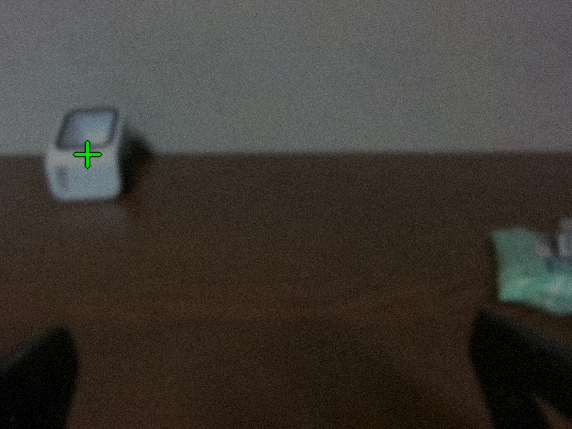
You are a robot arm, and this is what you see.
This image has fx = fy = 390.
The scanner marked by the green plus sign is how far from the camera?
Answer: Roughly 444mm from the viewpoint.
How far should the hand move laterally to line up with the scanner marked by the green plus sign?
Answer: I'd say 205mm left.
